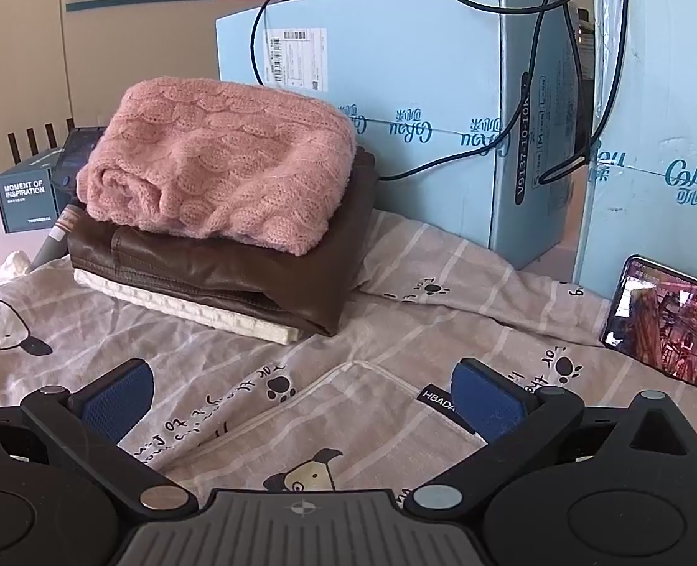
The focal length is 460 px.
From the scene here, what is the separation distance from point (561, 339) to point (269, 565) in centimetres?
30.8

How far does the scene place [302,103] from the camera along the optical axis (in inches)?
13.81

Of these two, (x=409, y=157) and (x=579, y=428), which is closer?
(x=579, y=428)

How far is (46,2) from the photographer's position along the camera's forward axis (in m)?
1.27

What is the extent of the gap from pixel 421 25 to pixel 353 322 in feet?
0.83

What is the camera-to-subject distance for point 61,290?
360 mm

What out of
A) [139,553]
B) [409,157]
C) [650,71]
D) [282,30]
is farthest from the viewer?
[282,30]

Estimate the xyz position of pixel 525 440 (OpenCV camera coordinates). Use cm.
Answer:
(3.0, 2.7, 7.2)

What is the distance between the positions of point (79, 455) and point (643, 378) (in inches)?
12.62

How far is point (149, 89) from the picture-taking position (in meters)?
0.32

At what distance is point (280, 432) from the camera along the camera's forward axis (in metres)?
0.25

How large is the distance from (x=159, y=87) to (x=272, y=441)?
0.27 metres

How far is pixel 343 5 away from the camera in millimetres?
405

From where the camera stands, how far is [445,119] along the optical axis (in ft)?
1.23

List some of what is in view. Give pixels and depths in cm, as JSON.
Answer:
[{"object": "brown leather garment", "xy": [228, 272], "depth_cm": 30.5}, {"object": "white knit", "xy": [191, 308], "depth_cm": 34.1}, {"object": "striped cartoon bedsheet", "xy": [378, 323], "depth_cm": 32.1}, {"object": "pink knit sweater", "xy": [222, 167], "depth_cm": 32.9}]

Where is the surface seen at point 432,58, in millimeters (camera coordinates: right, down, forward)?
(75, -189, 360)

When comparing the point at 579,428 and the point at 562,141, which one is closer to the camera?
the point at 579,428

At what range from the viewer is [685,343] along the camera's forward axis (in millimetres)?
262
